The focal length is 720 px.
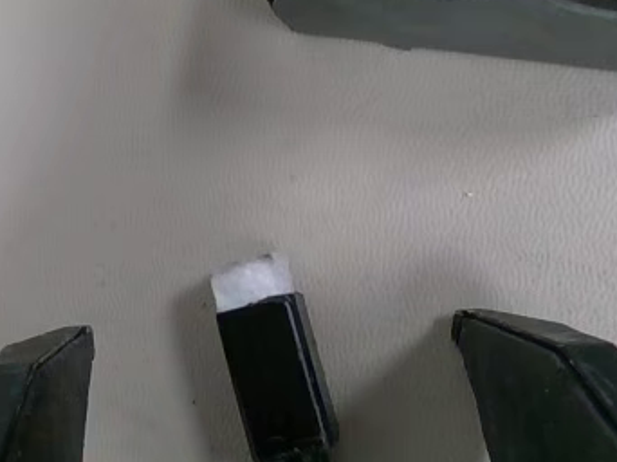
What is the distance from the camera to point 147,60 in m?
0.12

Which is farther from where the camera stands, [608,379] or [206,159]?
[206,159]

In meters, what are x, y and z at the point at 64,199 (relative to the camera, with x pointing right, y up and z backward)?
(-0.043, 0.006, -0.121)

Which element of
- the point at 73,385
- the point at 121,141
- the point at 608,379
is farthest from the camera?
the point at 121,141

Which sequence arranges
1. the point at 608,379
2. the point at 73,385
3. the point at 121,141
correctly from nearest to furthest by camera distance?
the point at 608,379
the point at 73,385
the point at 121,141

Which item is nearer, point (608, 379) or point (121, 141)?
point (608, 379)

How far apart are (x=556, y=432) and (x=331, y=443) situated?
3.2 cm

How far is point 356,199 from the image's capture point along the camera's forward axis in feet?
0.37

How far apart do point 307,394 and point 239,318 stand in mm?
15

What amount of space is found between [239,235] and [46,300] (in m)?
0.04

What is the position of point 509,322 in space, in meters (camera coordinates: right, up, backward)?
(0.026, -0.012, -0.098)

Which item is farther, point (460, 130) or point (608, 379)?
point (460, 130)

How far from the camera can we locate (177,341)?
11.5 cm

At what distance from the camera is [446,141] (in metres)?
0.11

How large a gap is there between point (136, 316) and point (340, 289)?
0.03 metres

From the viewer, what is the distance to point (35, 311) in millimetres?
121

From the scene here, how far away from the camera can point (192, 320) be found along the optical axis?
11.5 cm

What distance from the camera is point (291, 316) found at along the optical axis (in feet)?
0.33

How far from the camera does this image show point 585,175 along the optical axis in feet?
0.35

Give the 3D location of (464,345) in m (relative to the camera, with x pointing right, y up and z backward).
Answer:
(0.022, -0.017, -0.106)

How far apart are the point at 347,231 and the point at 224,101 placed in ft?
0.10

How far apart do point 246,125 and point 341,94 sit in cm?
1.6

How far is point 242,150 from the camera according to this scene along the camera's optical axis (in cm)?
11.6
